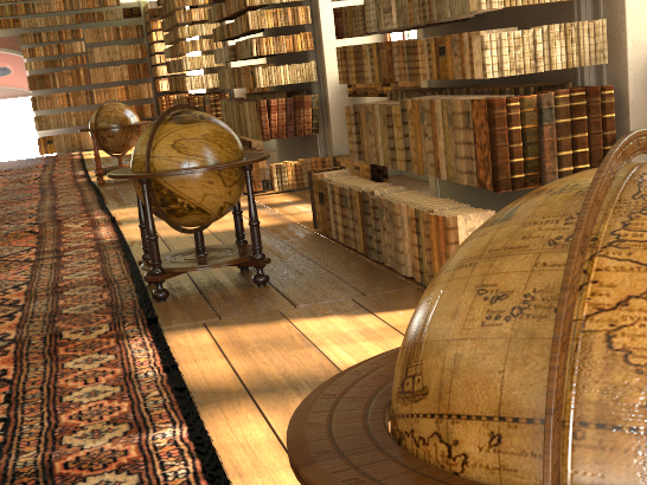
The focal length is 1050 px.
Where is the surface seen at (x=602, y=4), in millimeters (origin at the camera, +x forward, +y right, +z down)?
(7099, 1842, -1571)

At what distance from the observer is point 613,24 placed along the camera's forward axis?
7.00 metres

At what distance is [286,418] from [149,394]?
2.96 feet

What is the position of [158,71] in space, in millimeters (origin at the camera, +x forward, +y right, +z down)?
(29214, -4557, -4699)

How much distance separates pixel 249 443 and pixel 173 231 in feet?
23.9

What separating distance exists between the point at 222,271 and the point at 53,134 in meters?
23.3

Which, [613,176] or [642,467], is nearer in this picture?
[642,467]

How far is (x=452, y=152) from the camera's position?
7.50 m

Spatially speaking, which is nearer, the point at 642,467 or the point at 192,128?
the point at 642,467

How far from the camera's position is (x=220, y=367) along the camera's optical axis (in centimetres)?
594

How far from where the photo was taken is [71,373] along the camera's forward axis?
6079 millimetres

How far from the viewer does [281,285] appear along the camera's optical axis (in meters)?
8.05

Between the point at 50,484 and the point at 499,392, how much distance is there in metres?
3.23

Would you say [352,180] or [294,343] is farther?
[352,180]

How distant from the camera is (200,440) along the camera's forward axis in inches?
184

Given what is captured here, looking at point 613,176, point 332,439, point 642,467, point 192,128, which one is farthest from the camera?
point 192,128

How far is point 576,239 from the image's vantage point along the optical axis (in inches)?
59.5

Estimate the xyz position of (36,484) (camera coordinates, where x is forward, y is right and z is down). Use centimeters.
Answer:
(435, -121, 102)

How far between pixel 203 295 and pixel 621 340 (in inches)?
266

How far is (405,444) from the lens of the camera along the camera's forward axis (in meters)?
1.72

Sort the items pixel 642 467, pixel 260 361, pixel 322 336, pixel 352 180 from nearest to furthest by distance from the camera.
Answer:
pixel 642 467 → pixel 260 361 → pixel 322 336 → pixel 352 180

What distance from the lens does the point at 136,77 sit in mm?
30421

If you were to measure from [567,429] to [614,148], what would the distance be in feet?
1.55
